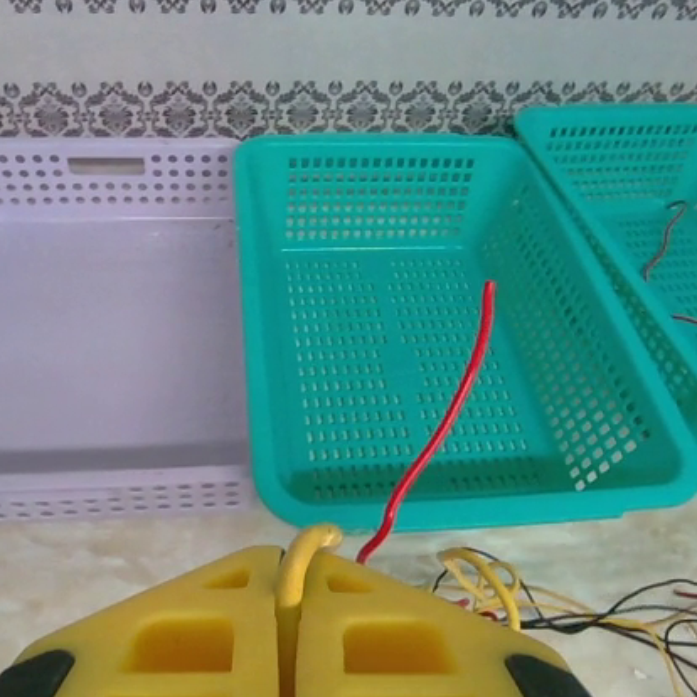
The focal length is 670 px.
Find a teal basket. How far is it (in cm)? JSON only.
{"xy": [376, 234], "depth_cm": 62.2}
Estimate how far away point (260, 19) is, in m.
0.57
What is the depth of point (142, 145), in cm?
58.2
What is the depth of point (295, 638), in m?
0.07
